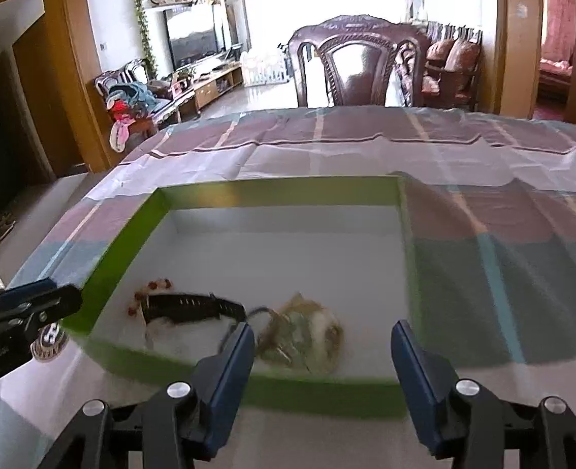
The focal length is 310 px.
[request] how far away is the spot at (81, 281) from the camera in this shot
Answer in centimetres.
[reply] 36 cm
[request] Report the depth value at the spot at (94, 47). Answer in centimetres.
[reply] 237 cm
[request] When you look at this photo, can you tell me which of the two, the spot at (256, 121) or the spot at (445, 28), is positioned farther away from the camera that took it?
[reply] The spot at (445, 28)
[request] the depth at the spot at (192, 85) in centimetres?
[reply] 361 cm
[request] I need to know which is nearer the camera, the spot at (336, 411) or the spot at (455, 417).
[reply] The spot at (455, 417)
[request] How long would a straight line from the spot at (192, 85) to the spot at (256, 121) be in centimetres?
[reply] 356 cm
